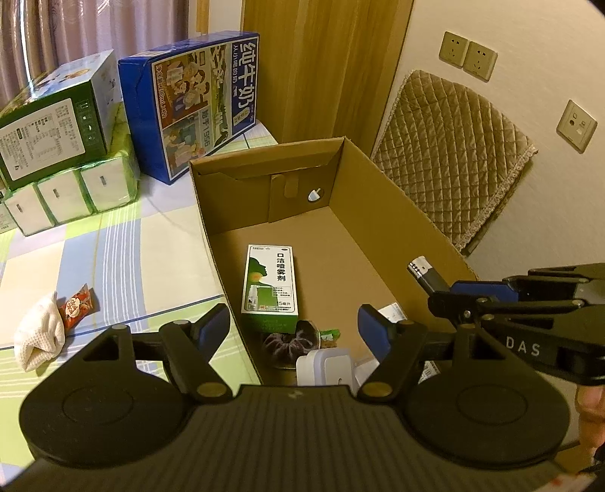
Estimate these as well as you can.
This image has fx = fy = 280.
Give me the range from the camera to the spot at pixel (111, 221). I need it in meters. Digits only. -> 0.387
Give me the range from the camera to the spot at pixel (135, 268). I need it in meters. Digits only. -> 0.341
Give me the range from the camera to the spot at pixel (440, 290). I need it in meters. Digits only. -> 0.186
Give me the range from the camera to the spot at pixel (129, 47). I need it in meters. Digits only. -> 0.909
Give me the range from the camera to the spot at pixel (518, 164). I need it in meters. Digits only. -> 0.454
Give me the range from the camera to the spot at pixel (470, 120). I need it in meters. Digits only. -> 0.541
